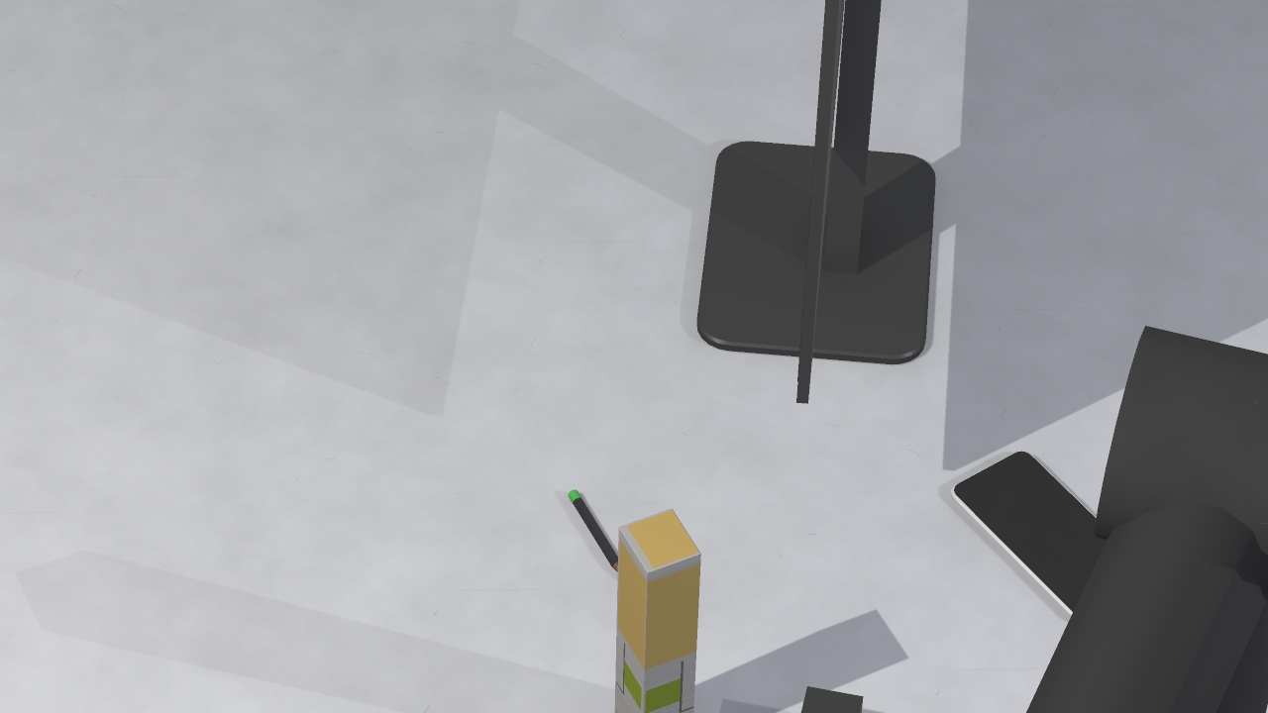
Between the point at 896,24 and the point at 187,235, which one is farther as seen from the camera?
the point at 896,24

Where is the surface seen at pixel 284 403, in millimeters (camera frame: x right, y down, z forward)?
(-253, 34, 2601)

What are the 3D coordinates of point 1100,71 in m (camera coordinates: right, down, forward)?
(0.372, -0.227, 2.861)

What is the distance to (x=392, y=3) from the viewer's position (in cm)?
290.3

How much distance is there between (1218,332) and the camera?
266.5 cm

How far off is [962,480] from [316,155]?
585mm

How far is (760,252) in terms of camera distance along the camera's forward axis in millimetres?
2701

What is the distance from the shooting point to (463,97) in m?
2.827

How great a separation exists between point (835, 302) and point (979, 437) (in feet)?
0.524

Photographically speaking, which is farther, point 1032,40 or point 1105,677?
point 1032,40

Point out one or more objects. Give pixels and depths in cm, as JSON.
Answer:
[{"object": "monitor", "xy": [857, 235], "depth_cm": 265.7}]

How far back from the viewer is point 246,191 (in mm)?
2751

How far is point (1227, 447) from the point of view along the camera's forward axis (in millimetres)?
1677

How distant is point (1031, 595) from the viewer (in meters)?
2.489

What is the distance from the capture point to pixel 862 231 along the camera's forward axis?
271.8 centimetres

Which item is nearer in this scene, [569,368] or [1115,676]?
[1115,676]

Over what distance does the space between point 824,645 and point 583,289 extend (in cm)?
37.7

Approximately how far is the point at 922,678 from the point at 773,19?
2.228 feet
